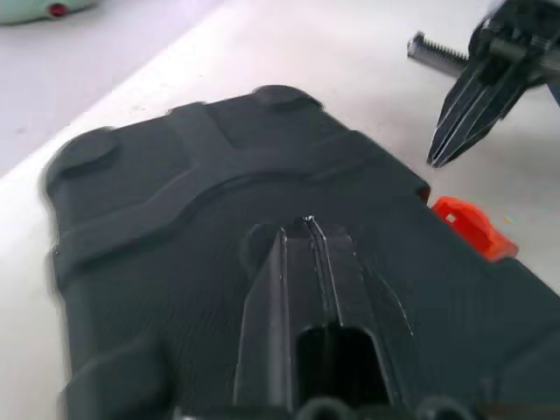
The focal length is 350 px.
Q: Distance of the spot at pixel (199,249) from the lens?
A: roughly 129 millimeters
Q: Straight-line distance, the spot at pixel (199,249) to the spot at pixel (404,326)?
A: roughly 85 millimeters
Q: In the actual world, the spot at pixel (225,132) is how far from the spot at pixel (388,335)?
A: roughly 149 millimeters
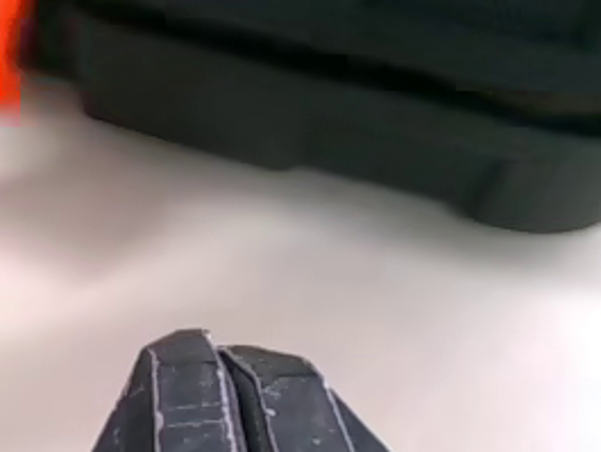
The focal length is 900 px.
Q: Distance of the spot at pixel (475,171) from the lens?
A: roughly 148 millimeters
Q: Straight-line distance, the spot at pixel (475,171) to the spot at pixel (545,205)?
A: roughly 13 millimeters
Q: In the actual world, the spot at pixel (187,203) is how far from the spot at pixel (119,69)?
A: roughly 28 millimeters
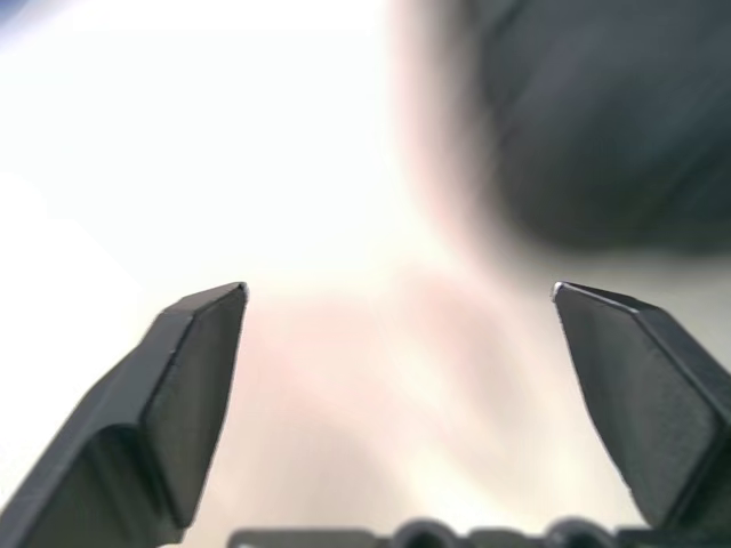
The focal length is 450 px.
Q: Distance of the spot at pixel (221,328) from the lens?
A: roughly 85 millimeters
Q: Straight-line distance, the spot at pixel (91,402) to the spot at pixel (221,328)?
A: roughly 27 millimeters
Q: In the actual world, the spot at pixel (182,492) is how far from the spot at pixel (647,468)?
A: roughly 72 millimeters
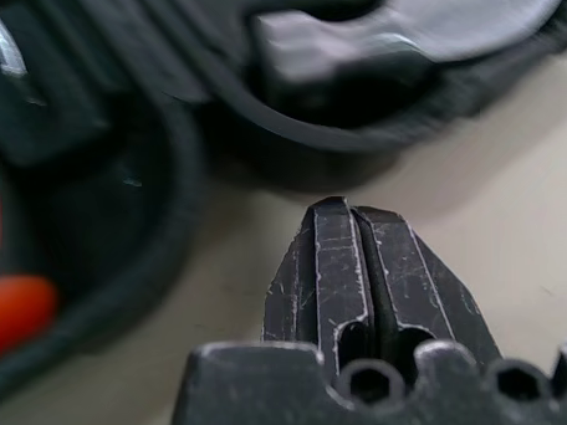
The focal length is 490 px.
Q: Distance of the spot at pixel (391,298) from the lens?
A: roughly 66 millimeters
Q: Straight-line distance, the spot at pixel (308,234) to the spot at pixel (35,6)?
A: roughly 92 millimeters
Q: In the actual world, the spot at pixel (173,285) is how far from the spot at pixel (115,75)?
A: roughly 48 millimeters
